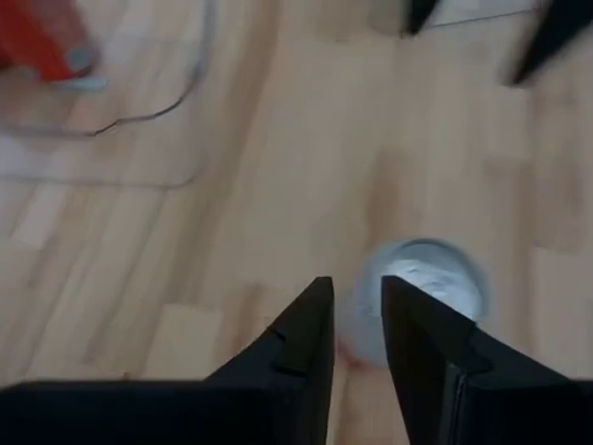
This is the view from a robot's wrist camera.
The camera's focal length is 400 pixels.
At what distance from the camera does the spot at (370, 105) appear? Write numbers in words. Thirty-six centimetres
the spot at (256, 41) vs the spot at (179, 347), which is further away The spot at (256, 41)
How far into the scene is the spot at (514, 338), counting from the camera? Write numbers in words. Twenty-nine centimetres
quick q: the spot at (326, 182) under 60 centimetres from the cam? Yes
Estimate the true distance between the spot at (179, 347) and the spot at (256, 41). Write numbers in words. Twenty-seven centimetres
